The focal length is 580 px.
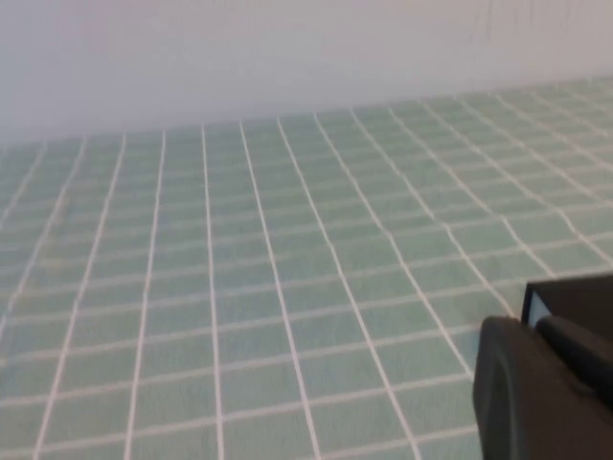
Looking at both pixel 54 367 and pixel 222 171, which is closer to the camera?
pixel 54 367

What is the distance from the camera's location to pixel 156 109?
742 mm

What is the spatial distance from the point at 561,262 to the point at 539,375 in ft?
1.226

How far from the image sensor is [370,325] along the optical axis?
37.8 centimetres

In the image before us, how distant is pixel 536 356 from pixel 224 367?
0.283 meters

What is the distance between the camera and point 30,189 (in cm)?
61.9

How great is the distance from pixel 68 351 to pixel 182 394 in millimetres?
94

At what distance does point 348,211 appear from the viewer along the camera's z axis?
52.2 centimetres

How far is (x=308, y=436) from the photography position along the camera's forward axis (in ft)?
0.998

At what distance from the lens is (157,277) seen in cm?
44.8

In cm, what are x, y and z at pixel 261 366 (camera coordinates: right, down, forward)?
(-2.5, 7.9, 35.3)

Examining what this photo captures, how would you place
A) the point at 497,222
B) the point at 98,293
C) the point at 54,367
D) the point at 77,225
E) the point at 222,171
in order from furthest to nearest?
the point at 222,171
the point at 77,225
the point at 497,222
the point at 98,293
the point at 54,367

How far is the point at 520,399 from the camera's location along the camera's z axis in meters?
0.078

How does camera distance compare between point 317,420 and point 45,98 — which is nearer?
point 317,420

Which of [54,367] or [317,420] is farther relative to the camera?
[54,367]

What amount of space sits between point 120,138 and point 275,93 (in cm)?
20.7

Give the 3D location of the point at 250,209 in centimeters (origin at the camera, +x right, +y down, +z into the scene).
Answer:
(-4.9, -2.6, 53.8)

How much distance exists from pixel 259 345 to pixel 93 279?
16.3cm

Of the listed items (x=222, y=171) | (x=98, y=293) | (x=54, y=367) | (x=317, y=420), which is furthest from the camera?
(x=222, y=171)

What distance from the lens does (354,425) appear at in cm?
30.7

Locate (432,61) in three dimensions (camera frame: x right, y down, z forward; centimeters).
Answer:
(17.0, -23.2, 76.6)

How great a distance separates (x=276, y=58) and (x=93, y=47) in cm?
21.8

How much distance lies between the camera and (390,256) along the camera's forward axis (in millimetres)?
449
